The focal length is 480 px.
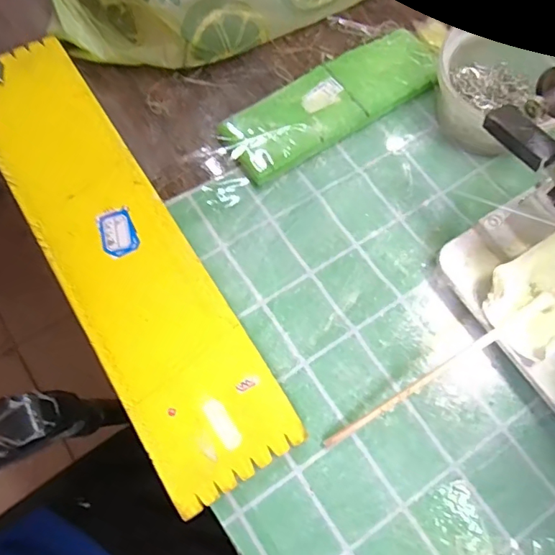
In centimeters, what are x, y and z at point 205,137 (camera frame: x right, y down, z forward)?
(-5.3, -10.4, 35.8)

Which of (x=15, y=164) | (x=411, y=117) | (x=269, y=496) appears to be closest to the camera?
(x=269, y=496)

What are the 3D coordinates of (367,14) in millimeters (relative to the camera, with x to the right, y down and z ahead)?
(76, -223, 409)

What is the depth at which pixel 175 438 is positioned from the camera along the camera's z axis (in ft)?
0.877

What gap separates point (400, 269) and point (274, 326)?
0.306 feet

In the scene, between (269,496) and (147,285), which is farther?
(147,285)

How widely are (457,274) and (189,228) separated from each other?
176mm

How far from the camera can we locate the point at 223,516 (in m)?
0.264

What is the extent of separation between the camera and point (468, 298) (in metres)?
0.295

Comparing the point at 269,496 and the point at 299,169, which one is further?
the point at 299,169

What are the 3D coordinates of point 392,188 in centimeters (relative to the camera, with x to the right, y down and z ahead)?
(8.3, -6.4, 34.7)

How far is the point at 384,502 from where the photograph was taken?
0.270 metres

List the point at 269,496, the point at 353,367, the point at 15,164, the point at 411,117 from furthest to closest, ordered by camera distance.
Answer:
the point at 411,117 > the point at 15,164 > the point at 353,367 > the point at 269,496

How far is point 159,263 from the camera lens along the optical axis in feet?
1.001

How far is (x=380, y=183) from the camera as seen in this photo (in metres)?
0.347

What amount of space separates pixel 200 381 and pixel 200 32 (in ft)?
0.816

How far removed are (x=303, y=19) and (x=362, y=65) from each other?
65mm

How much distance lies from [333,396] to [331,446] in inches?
1.13

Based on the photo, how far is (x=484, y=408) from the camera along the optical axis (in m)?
0.291

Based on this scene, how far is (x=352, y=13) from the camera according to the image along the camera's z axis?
0.410 m

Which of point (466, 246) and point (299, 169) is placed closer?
point (466, 246)

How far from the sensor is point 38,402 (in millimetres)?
328

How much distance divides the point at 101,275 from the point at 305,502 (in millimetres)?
181
